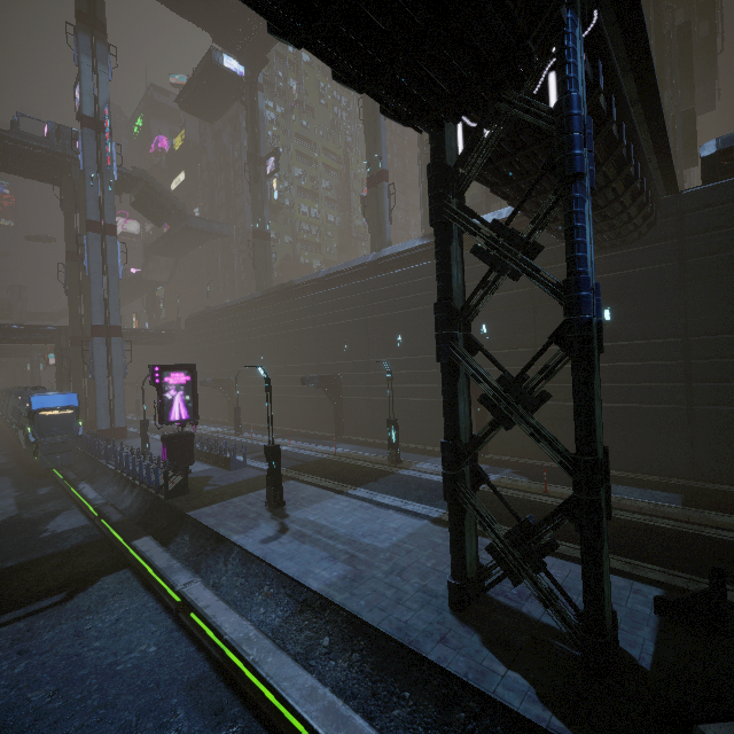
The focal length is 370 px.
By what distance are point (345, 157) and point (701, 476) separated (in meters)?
72.4

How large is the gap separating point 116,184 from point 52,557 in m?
46.8

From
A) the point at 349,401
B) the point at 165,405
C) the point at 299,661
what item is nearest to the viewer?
the point at 299,661

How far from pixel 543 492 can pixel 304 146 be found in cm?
6876

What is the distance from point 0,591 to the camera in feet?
38.0

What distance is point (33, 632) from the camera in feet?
31.4

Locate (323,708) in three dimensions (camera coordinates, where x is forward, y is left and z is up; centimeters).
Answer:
(623, 73, -579)

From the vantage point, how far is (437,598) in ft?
27.7

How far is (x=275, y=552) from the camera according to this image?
10961mm

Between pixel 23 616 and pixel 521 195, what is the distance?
18.5 meters

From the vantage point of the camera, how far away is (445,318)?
25.6ft

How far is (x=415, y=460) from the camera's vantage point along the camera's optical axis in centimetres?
2064

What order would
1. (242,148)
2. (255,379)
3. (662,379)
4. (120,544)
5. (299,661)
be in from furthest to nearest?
(242,148), (255,379), (662,379), (120,544), (299,661)

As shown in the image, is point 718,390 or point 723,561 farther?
point 718,390

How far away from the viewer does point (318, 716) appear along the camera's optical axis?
20.0 ft

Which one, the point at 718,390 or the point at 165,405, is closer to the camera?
the point at 718,390

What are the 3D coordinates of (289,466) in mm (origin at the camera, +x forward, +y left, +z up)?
(20781, 4384, -5617)

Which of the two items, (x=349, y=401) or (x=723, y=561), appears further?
(x=349, y=401)

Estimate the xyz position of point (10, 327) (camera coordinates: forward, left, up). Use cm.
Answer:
(4059, 3939, 438)

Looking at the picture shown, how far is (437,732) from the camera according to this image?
605 cm

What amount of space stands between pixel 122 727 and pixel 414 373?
20.3m

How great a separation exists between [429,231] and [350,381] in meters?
16.9

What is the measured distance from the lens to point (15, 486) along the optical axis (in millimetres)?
23312
